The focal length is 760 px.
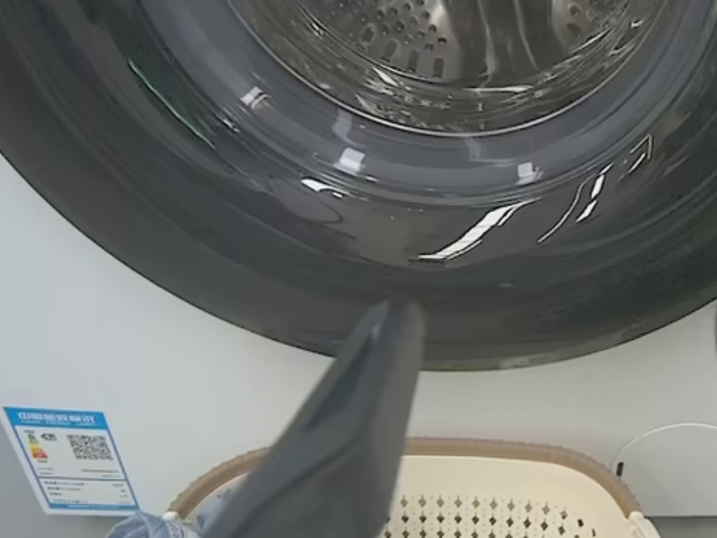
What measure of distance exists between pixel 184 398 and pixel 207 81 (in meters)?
0.22

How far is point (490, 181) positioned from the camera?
1.428 feet

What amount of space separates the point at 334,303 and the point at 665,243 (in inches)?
7.25

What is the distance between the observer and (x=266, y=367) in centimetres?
52.6

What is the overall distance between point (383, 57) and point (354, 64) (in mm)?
17

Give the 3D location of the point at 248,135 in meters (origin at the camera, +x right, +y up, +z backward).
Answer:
(-0.057, 0.072, -0.437)

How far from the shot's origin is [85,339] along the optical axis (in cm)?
53.1

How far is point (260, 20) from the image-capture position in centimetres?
42.9

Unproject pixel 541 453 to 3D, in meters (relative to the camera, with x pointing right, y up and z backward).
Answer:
(0.117, -0.122, -0.498)

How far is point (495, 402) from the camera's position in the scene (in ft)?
1.71

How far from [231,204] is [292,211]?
0.03 m

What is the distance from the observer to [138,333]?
20.57 inches

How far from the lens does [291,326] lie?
0.46 meters

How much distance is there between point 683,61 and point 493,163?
124 millimetres

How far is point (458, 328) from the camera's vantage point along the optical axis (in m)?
0.44

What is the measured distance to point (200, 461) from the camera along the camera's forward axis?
1.927 ft

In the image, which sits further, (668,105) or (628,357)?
(628,357)

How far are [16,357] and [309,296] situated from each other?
0.21m

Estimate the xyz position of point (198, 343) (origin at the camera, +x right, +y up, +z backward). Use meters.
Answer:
(-0.093, -0.045, -0.521)
